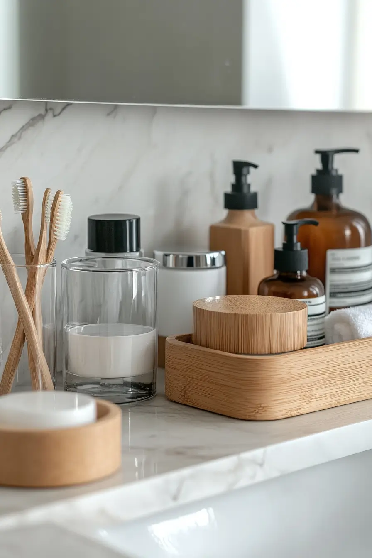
How far is the wooden soap dispenser bottle seen at (243, 236) from where the picture was taken? Tell me briefly.
=> I'd estimate 113.7 cm.
Distance of the spot at pixel (167, 12) relative to the amber glass pump bottle seen at (297, 281)? Tell me briefly.
=> The distance is about 29.4 cm.
Depth-wise, which is further back, the round bamboo box seen at (249, 324) or the white jar with silver lid seen at (186, 285)? Tell me briefly.
=> The white jar with silver lid, it's more distant.
Estimate how far the white jar with silver lid seen at (186, 285) lies from the round bamboo box seen at (249, 324) in the physical scene. Tell me briefly.
=> Best guess: 15.7 cm.
Tell me how far into the scene the amber glass pump bottle seen at (297, 281) sits, measured from the camera. Tell me briefly.
=> I'd estimate 104.4 cm.
The wooden soap dispenser bottle seen at (243, 236) to the spot at pixel (151, 48), how far? Tell me briefly.
=> approx 20.7 cm
How far into the scene is the bamboo toothbrush seen at (36, 293), counting from the camera? Tell me briefly.
=> The depth is 94.1 cm.
At what distance from the camera does the spot at pixel (151, 48) appear? Tell me briefly.
=> Its depth is about 109.5 cm.
